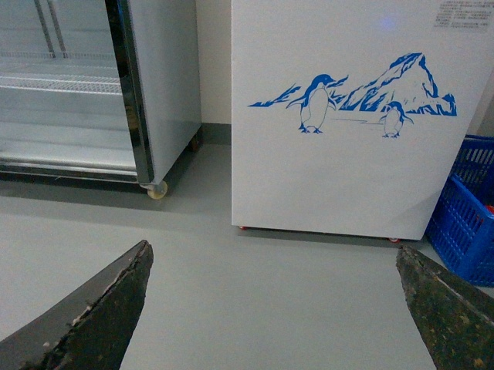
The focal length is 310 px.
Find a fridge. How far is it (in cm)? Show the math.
Position in the image: (357, 92)
Endpoints: (232, 119), (471, 119)
Apparent size = 471 − 232 = 239 px
True size ≈ 50.3 cm
Distance from the camera = focal length × true size ÷ apparent size = 310 × 50.3 ÷ 239 = 65.2 cm
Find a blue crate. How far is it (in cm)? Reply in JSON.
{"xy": [460, 229], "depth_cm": 74.1}
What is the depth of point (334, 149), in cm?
71.1
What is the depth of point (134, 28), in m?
0.68
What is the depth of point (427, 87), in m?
0.61
